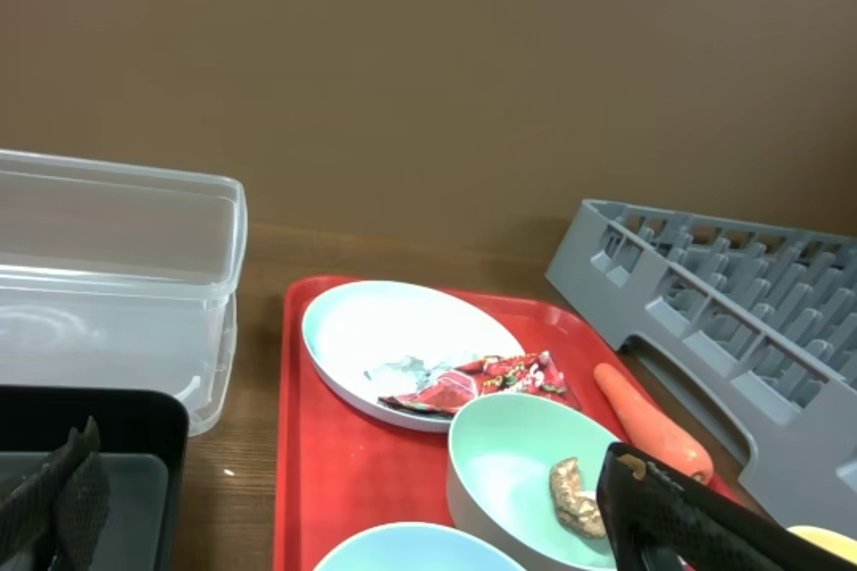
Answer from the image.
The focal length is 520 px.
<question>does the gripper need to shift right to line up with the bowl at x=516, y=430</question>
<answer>yes</answer>
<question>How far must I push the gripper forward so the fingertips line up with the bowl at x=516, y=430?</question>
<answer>0.19 m</answer>
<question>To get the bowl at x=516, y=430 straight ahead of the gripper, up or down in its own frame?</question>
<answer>down</answer>
